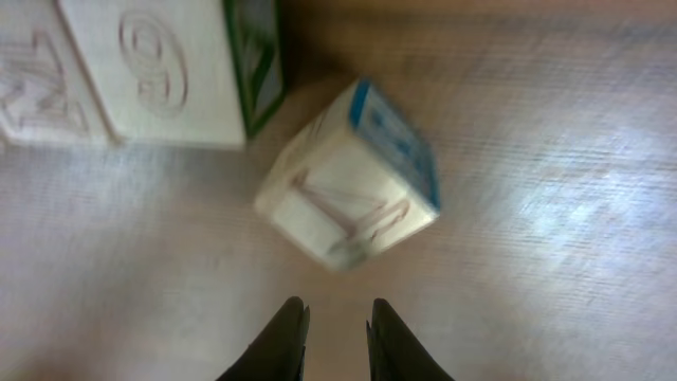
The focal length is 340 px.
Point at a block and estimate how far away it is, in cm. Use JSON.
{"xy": [349, 195], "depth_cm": 7.2}
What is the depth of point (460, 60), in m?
0.081
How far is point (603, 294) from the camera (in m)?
0.116
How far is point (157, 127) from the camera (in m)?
0.069
